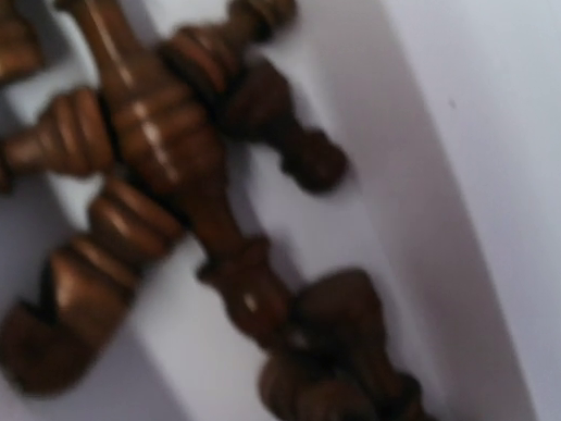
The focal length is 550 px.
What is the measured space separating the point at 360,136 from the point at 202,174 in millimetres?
42

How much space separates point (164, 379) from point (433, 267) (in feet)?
0.208

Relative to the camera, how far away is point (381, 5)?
4.66 inches

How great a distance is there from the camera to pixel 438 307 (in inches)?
4.85

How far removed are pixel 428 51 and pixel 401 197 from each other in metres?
0.035

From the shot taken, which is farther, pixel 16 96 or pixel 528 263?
pixel 528 263

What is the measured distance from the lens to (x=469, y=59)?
0.129 m

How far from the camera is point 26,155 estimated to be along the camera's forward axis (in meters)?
0.080

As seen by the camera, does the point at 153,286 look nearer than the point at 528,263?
Yes

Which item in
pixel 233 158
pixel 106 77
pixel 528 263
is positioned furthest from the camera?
pixel 528 263

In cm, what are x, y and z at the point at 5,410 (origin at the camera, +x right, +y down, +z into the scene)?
(-4.2, 3.1, 7.8)

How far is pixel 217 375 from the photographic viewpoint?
103mm

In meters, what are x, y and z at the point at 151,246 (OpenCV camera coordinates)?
(-0.020, 0.005, 0.083)

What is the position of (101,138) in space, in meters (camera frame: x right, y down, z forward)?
(-0.027, -0.011, 0.082)

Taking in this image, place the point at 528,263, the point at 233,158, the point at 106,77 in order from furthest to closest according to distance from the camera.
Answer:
the point at 528,263
the point at 233,158
the point at 106,77

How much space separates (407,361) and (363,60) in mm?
66

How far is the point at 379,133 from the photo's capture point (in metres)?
0.117

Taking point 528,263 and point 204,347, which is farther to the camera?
point 528,263

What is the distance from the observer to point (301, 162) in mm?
103

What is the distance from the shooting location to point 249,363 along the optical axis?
0.346 feet

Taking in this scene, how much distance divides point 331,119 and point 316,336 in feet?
0.144

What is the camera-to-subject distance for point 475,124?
5.10 inches

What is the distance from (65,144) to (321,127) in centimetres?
5.2
